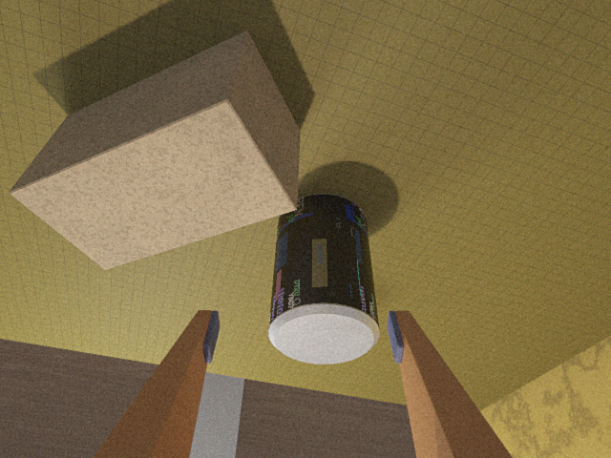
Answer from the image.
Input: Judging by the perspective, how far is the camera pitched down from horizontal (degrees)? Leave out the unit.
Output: 44
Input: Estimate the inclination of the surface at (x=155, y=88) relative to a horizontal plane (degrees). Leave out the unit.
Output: 90
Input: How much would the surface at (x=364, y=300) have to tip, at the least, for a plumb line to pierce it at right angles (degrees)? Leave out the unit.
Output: 90
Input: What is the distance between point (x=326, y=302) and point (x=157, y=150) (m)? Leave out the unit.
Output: 0.129
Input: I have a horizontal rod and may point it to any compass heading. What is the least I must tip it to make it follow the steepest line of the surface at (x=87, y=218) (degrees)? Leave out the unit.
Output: 0
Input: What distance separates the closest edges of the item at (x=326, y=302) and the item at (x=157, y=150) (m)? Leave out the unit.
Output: 0.052
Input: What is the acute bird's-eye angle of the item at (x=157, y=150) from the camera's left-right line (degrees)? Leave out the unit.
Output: 24
